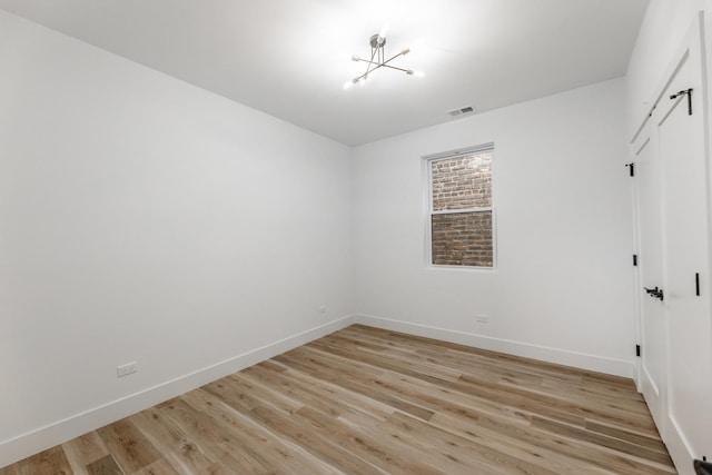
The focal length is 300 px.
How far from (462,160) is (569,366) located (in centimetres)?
265

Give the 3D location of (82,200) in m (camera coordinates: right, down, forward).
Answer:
(-2.06, -0.28, 2.25)

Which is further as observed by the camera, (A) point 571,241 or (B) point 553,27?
(A) point 571,241

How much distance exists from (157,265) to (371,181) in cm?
310

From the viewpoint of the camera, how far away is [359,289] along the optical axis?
192 inches

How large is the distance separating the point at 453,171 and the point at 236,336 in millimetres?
3386

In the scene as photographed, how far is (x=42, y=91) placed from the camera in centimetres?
209

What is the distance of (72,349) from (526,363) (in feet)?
13.4

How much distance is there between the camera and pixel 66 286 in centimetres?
216

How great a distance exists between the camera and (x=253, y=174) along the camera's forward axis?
11.4 feet

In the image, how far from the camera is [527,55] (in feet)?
8.25

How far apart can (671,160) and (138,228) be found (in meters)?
3.70

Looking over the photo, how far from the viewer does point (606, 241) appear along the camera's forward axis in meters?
2.94

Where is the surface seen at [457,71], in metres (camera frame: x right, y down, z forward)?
(0.94, -1.53, 2.76)

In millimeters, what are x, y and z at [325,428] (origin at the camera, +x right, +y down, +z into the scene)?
(-226, 1414, 2205)

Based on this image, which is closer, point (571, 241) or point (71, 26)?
point (71, 26)

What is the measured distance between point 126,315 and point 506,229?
3885 mm

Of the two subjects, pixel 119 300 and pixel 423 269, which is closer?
pixel 119 300

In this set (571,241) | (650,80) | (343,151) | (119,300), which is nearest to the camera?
(650,80)

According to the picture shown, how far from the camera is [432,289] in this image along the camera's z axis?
411 centimetres

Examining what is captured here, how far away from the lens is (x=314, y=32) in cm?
221

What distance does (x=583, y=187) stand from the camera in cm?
305

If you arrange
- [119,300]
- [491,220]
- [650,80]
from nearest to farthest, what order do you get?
[650,80], [119,300], [491,220]
